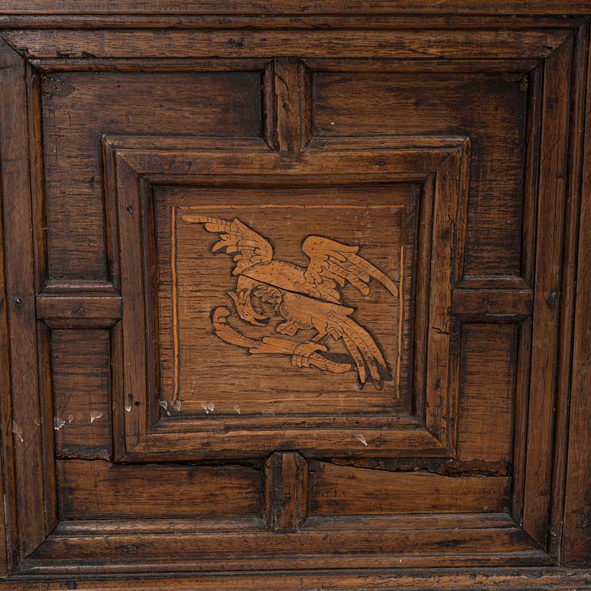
0.11 m wide hole, the carved border frame at pixel 282,168 pass or not
Answer: No.
please estimate depth for the carved border frame at pixel 282,168
Use metres. Digits only.
Answer: 0.599
distance camera the carved wooden panel at pixel 290,298
Use metres. Digits only.
Answer: 0.616
